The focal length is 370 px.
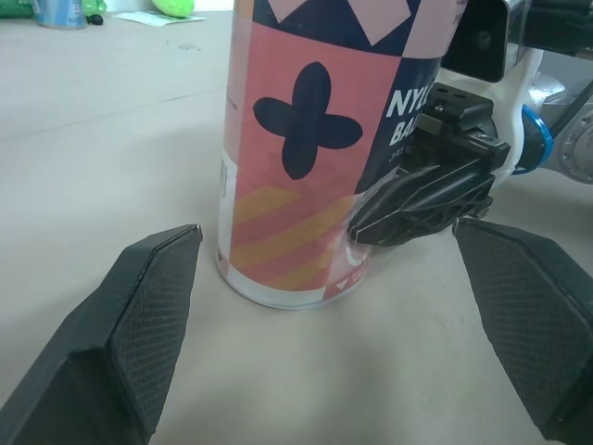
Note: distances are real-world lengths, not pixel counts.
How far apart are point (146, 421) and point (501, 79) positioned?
0.18m

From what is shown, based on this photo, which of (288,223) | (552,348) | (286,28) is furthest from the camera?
(288,223)

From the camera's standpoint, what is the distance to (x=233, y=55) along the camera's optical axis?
0.11 m

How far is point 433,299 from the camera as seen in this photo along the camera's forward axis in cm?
18.0

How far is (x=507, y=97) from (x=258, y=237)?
0.14 meters

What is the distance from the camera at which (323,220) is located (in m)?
0.13

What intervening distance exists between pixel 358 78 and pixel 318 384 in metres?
0.10

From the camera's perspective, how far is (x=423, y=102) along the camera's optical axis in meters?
0.12

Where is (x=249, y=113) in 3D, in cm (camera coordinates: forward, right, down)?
(11.1, -1.4, -3.3)

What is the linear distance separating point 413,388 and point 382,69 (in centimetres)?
11.4

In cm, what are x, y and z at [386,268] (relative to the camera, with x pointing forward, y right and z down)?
(19.5, 4.8, 2.5)

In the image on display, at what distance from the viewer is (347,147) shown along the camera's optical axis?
0.11 m

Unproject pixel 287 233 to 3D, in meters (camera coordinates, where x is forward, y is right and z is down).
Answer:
(0.130, -0.003, 0.004)

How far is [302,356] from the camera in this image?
14.3 cm

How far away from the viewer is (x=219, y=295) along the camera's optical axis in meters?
0.16

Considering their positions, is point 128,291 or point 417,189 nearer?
point 128,291

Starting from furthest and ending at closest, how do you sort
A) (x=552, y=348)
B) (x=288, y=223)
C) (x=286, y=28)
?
(x=288, y=223) → (x=286, y=28) → (x=552, y=348)

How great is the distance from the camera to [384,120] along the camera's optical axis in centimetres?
10.7

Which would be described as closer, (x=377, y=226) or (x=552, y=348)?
(x=552, y=348)

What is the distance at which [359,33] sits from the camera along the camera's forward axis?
3.52 inches

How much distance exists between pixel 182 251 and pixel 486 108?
154 mm

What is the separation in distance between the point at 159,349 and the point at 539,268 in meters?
0.07

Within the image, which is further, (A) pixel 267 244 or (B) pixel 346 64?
(A) pixel 267 244
